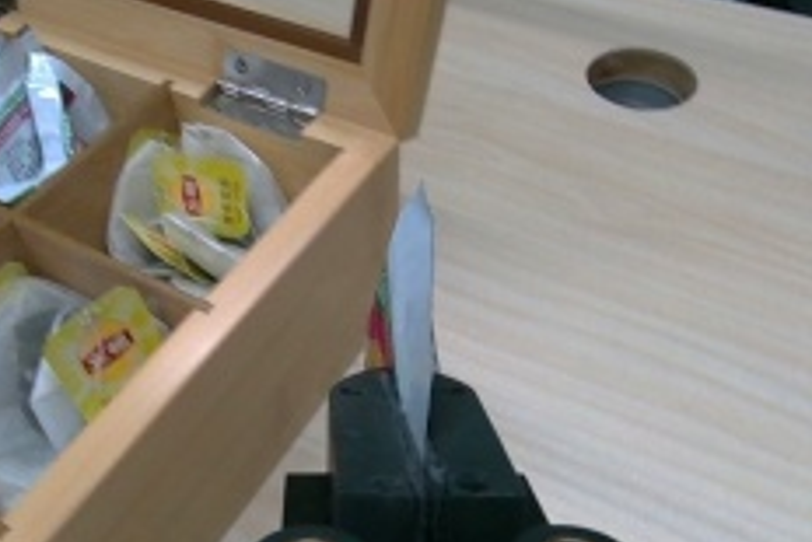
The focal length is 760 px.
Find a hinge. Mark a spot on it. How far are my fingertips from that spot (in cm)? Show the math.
Where the fingertips would meet: at (387, 425), depth ~ 11.2 cm
Hinge: at (271, 92), depth ~ 23.8 cm
Ahead = object depth - fingertip depth = 23.8 - 11.2 = 12.6 cm
Right of the fingertips ~ -2.6 cm
Down from the fingertips ~ -9.7 cm
Total distance = sqrt(ahead**2 + right**2 + down**2) = sqrt(12.6**2 + (-2.6)**2 + (-9.7)**2) = 16.1 cm
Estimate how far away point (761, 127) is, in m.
0.328
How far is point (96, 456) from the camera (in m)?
0.165
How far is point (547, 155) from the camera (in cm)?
32.6
